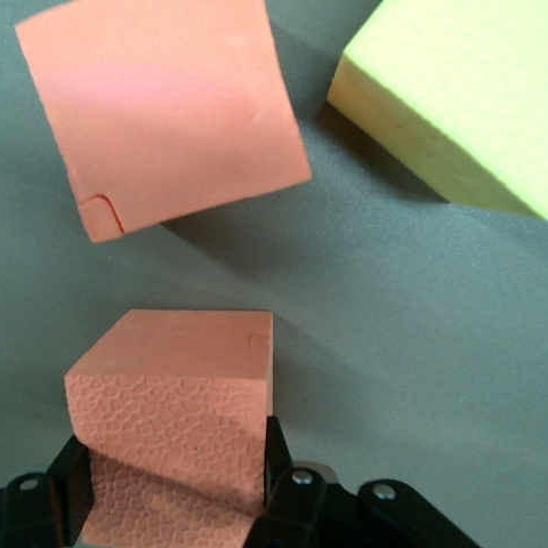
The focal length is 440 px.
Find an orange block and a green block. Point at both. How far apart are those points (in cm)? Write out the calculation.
Orange block: at (164, 96), depth ~ 10.8 cm
Green block: at (459, 85), depth ~ 9.4 cm
Offset across the image ~ 6.5 cm
Depth offset = 10.8 - 9.4 = 1.4 cm
Total distance = sqrt(offset across the image**2 + depth offset**2) = sqrt(6.5**2 + 1.4**2) = 6.6 cm
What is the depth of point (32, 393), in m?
0.198
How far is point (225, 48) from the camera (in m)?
0.104
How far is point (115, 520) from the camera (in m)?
0.135
